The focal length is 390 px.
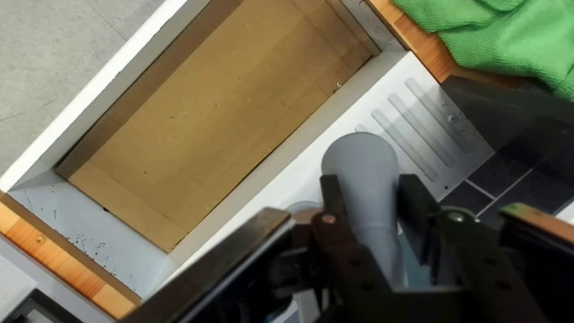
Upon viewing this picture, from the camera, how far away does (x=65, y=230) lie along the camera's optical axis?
13.86 inches

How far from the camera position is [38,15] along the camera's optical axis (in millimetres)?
806

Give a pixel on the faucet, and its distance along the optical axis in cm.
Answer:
(370,209), 15.7 cm

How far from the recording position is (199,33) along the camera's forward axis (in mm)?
377

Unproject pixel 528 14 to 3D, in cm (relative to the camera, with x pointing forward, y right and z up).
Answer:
(26.7, 17.0, 10.4)

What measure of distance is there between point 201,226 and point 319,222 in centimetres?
30.4

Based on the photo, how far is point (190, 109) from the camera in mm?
395

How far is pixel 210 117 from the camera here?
0.399m

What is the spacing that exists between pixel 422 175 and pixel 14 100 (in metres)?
0.870

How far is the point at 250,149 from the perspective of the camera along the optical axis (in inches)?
16.22

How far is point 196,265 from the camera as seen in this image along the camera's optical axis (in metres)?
0.103

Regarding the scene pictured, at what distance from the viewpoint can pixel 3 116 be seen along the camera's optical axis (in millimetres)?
857

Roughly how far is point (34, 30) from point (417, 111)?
2.694ft

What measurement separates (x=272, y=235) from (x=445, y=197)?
9.96 inches

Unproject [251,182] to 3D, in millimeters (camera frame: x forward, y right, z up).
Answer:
(387, -35, -20)

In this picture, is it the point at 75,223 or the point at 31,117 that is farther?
the point at 31,117

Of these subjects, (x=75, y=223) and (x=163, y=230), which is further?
(x=163, y=230)
